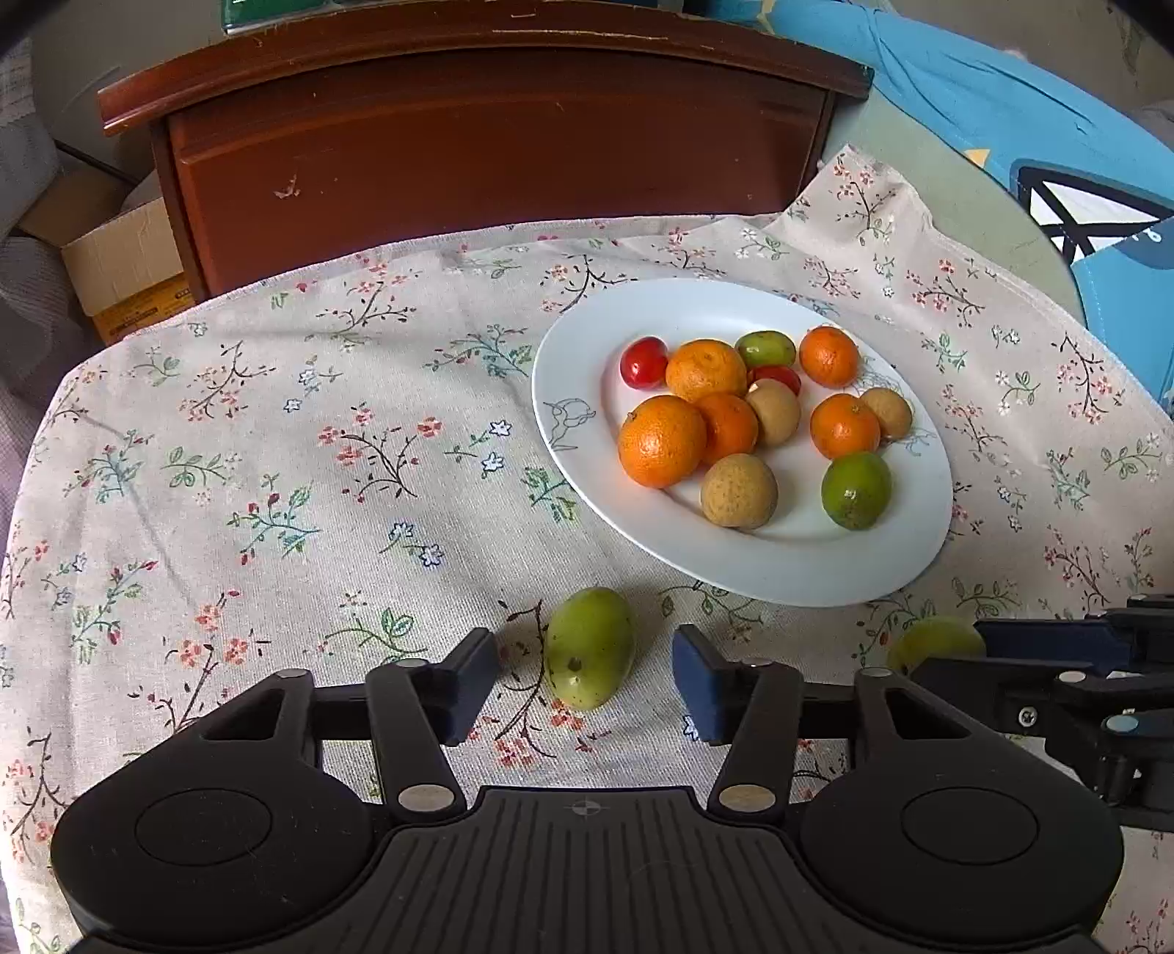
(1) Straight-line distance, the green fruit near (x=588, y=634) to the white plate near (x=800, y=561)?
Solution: Around 87 mm
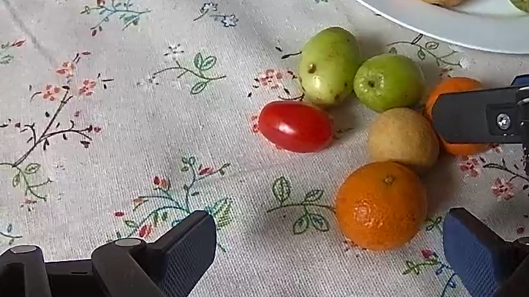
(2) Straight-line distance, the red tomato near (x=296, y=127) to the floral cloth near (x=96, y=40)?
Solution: Around 123 mm
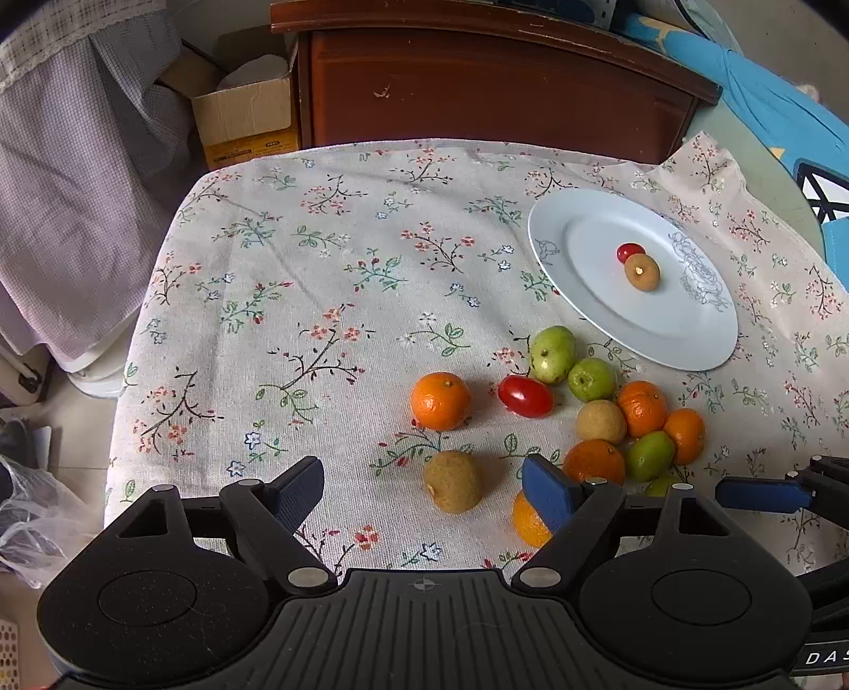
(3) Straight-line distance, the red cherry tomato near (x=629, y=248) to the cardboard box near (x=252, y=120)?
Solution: Around 435 mm
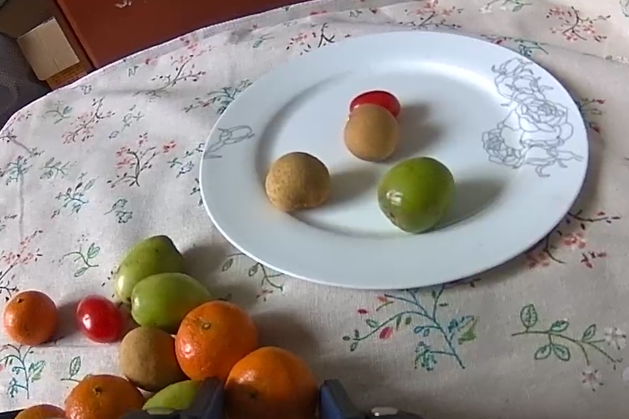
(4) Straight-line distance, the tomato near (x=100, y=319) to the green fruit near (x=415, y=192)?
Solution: Around 150 mm
